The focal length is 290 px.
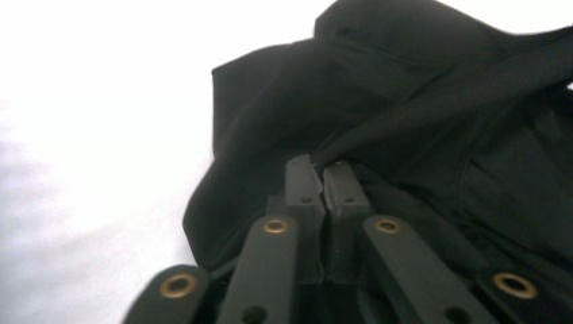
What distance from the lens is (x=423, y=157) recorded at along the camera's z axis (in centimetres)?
17.1

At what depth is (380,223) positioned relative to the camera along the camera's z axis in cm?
7.2

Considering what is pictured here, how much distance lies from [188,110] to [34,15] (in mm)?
130

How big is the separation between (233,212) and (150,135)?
71mm

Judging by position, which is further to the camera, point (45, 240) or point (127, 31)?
point (127, 31)

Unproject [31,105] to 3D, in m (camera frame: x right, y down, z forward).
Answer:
(-0.141, -0.031, 0.161)

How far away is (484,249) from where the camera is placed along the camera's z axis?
0.504 ft

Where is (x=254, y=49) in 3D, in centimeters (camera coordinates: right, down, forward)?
(-2.3, -8.5, 22.1)

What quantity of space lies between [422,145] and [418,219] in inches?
1.83

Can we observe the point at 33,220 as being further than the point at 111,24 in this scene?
No

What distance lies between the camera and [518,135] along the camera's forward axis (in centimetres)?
18.2

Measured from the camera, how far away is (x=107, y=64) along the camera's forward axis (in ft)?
0.613

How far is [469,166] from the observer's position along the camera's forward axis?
17.7 cm

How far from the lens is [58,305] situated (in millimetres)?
117

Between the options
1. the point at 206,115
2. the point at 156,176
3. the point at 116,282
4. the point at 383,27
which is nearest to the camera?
the point at 116,282

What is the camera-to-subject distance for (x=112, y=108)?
0.170m

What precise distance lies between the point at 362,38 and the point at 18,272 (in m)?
0.234
